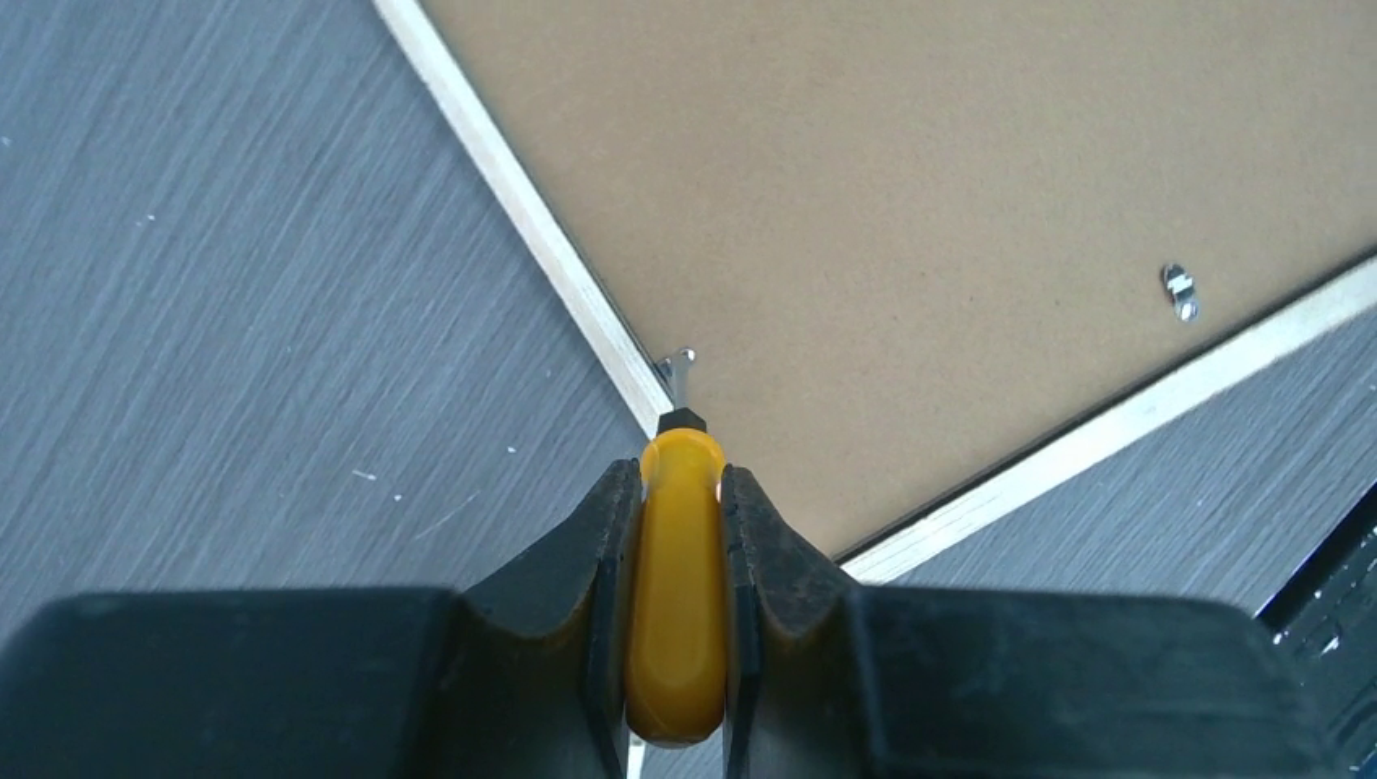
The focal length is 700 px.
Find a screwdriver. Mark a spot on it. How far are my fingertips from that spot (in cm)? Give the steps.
Where the fingertips would meet: pixel (676, 478), depth ≈ 14.9 cm
Screwdriver: pixel (695, 596), depth ≈ 7.9 cm
Ahead = object depth - fingertip depth = 7.9 - 14.9 = -7.0 cm
Right of the fingertips ≈ 0.3 cm
Down from the fingertips ≈ 0.5 cm
Total distance = √(ahead² + right² + down²) = √((-7.0)² + 0.3² + 0.5²) = 7.0 cm
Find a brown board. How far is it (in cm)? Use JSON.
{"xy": [882, 193], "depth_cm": 26.7}
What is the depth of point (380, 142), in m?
0.290
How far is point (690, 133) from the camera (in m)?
0.271
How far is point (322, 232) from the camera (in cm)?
29.6
